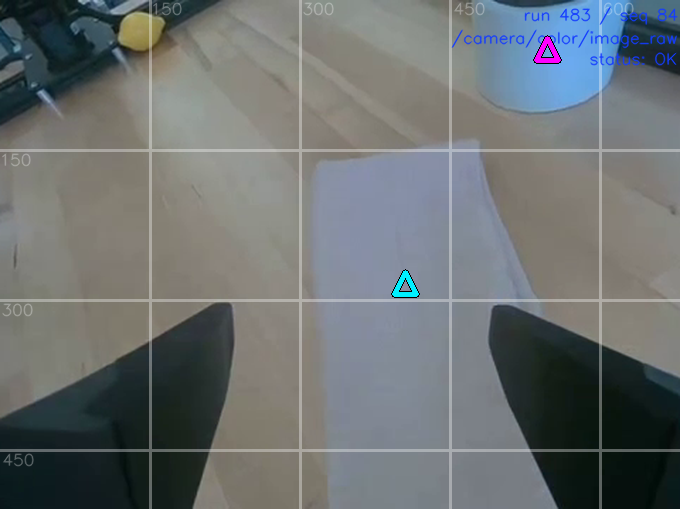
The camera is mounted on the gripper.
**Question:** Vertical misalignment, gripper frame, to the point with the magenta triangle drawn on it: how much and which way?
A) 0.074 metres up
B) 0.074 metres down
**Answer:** A) 0.074 metres up

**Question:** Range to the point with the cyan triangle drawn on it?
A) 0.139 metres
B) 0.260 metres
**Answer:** B) 0.260 metres

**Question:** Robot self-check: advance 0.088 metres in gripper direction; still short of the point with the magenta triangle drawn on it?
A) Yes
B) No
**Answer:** A) Yes

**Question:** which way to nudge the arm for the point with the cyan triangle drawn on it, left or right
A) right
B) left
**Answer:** A) right

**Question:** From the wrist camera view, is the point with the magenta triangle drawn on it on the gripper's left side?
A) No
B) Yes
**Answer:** A) No

